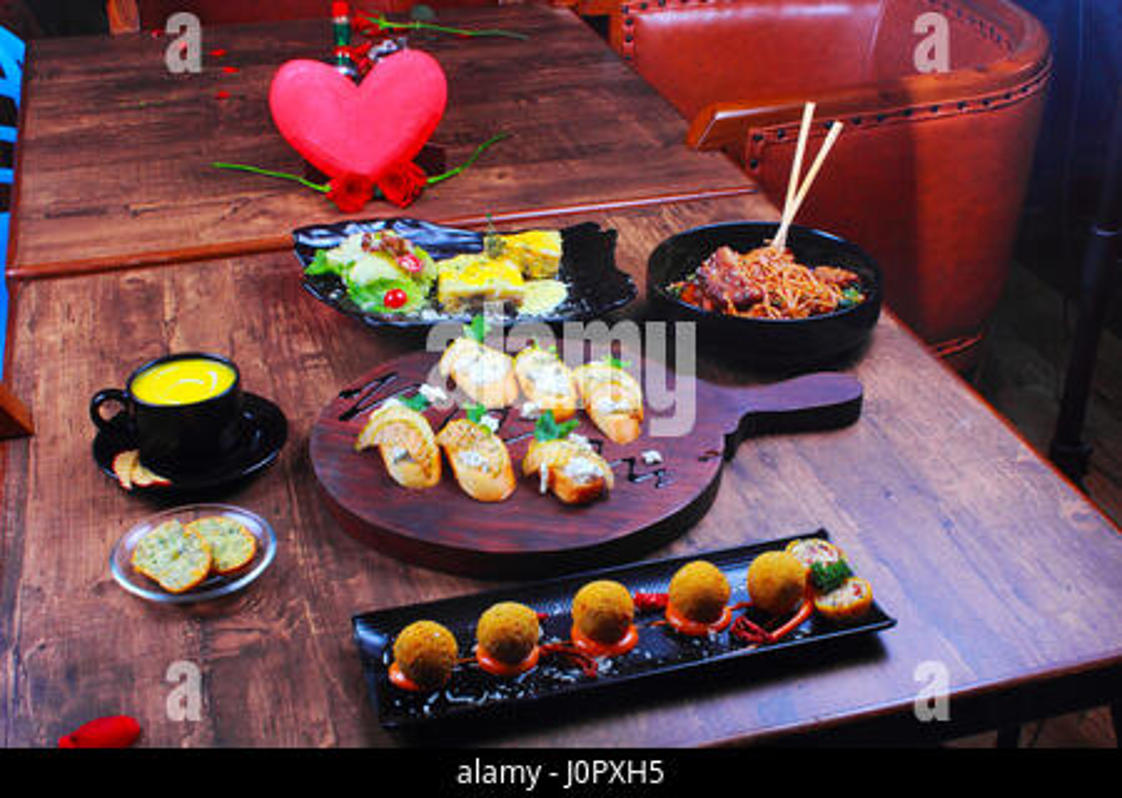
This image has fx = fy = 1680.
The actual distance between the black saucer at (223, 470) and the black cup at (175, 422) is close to 0.05 m.
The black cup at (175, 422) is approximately 0.09 m in width.
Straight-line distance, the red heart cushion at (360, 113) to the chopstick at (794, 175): 0.47 m.
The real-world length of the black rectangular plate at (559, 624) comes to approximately 0.34 m.
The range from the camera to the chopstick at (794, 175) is 1.47 m.
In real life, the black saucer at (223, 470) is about 0.14 m long.
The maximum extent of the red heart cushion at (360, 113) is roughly 0.17 m.
